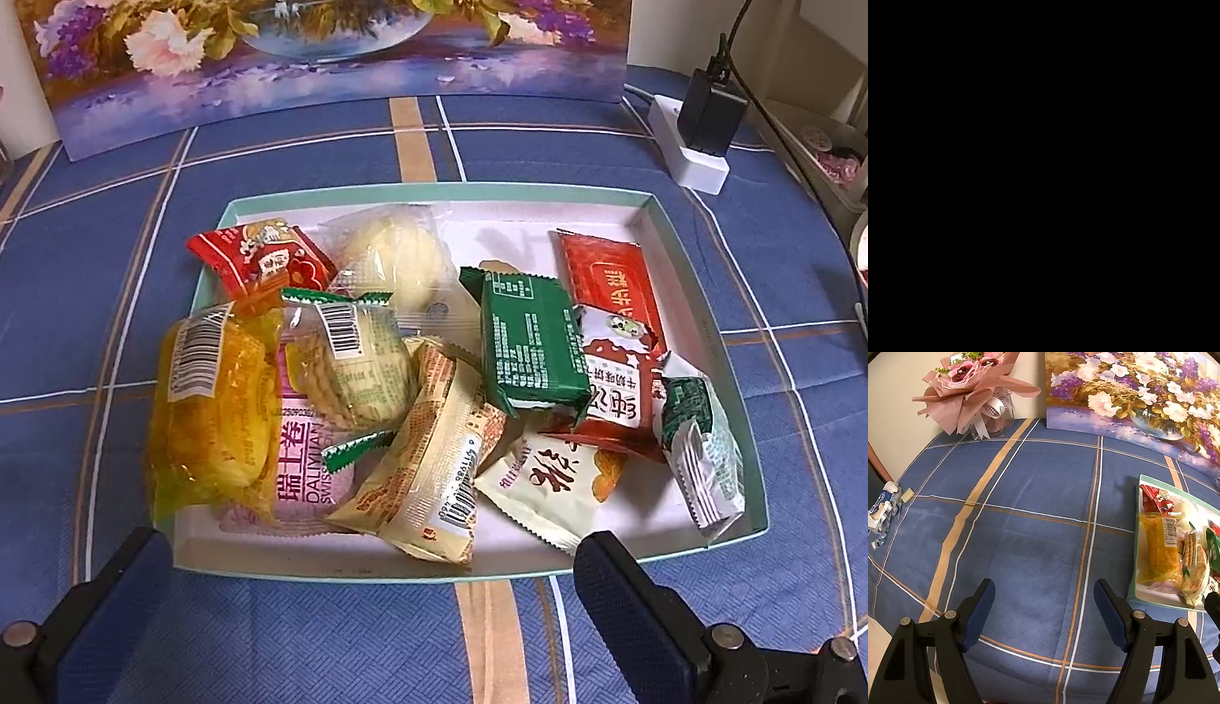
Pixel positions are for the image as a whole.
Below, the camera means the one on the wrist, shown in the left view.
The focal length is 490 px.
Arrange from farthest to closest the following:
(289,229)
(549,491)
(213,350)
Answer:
(289,229)
(549,491)
(213,350)

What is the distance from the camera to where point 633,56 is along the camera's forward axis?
19.36 inches

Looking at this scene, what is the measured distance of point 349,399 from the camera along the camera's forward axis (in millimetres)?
190

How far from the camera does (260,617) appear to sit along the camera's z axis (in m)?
0.186

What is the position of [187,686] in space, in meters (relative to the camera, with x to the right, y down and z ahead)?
(-0.110, 0.156, 0.163)

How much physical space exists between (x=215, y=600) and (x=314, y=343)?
13.1 centimetres

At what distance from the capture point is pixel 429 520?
180 mm

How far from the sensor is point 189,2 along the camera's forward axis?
0.309m

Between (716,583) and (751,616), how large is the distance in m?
0.032

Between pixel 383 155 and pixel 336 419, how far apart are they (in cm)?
25.2

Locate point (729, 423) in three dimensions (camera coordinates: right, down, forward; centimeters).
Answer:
(16.4, 3.5, 22.8)

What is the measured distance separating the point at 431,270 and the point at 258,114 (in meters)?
0.296

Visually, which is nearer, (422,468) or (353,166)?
(422,468)

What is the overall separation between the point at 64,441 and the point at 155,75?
0.353 metres

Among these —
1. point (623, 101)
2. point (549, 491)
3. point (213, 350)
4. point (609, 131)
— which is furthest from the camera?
point (623, 101)

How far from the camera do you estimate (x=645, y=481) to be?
226 mm

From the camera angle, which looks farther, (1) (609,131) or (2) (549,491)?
(1) (609,131)

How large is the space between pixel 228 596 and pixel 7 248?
40.9 cm

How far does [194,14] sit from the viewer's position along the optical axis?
31.9 centimetres

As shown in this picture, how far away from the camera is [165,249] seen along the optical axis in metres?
0.310

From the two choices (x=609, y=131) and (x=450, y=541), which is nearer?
(x=450, y=541)

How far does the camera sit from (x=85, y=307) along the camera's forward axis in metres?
0.282

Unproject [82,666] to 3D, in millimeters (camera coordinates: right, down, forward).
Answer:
(-56, 52, 51)
